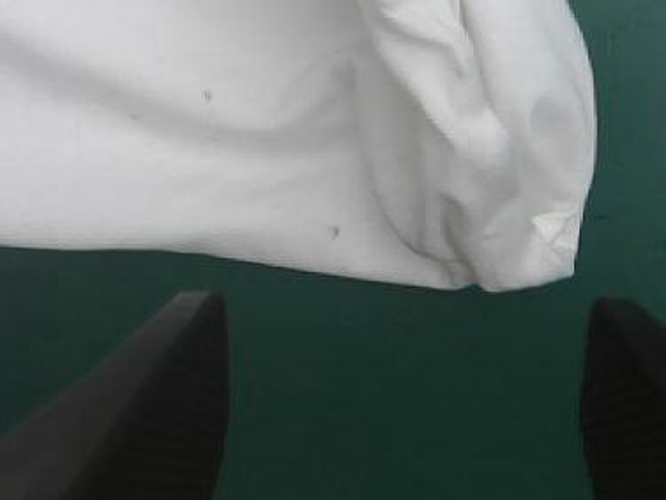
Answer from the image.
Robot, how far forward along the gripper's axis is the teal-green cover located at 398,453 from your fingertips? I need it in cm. The teal-green cover located at 398,453: 9.1 cm.
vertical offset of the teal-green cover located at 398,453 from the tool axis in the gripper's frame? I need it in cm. Move the gripper 9.6 cm down.
